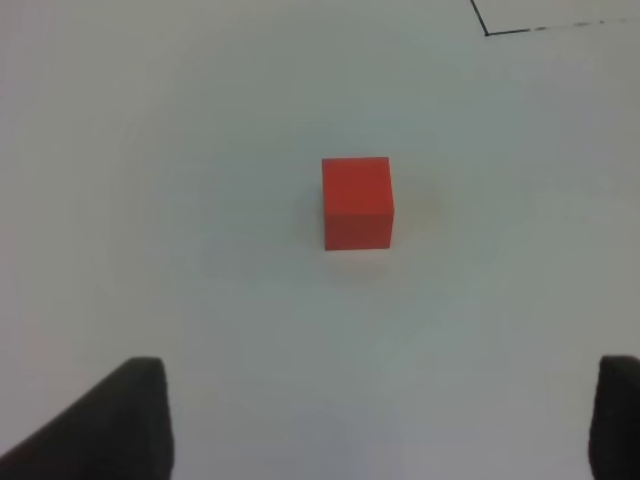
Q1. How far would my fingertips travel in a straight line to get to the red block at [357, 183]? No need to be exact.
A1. 27 centimeters

